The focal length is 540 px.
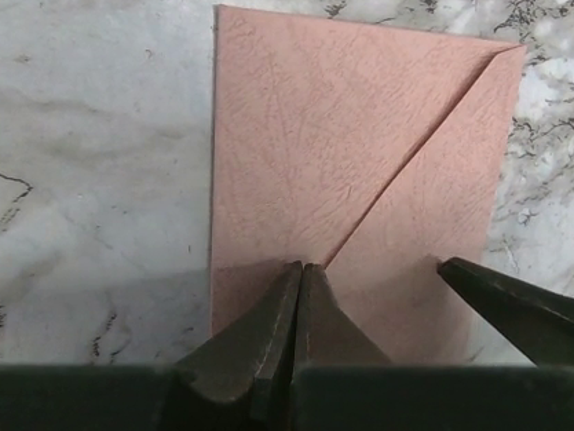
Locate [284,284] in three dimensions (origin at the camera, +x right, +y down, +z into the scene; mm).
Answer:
(0, 16, 126)

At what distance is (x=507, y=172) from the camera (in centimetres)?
19.6

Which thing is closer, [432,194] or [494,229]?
[432,194]

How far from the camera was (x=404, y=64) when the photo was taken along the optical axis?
0.152m

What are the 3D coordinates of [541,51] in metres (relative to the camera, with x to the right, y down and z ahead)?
(0.092, -0.059, 0.188)

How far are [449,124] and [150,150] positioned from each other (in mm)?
96

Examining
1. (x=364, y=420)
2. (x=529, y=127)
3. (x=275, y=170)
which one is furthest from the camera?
(x=529, y=127)

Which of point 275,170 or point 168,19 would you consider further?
point 275,170

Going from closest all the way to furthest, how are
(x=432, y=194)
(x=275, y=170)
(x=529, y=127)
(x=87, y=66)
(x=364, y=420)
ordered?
(x=364, y=420)
(x=87, y=66)
(x=275, y=170)
(x=432, y=194)
(x=529, y=127)

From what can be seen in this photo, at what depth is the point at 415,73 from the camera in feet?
0.510

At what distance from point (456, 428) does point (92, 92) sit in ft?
0.340

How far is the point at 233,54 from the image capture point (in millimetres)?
127

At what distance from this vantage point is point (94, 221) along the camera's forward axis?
0.121 meters

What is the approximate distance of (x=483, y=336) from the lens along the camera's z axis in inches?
8.52

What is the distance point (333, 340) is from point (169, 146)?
61mm

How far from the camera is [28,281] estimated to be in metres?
0.117

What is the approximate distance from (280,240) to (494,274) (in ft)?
0.231

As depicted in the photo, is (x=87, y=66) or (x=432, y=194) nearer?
(x=87, y=66)

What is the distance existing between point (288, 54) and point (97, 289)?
2.83 inches

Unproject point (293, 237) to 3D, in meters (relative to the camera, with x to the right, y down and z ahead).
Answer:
(0.002, 0.006, 0.149)

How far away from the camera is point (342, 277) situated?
0.163 m

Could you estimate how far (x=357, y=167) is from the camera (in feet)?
0.505

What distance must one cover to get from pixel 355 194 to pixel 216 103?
0.051 meters
